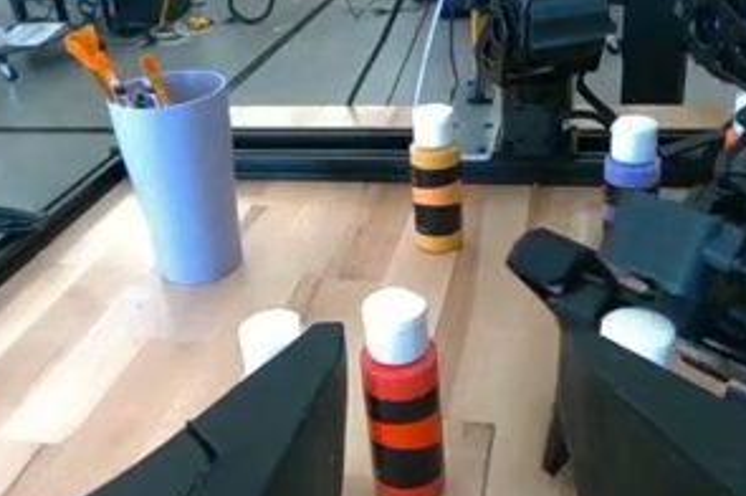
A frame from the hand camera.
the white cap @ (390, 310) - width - 2.5cm
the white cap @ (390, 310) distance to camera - 33.5cm
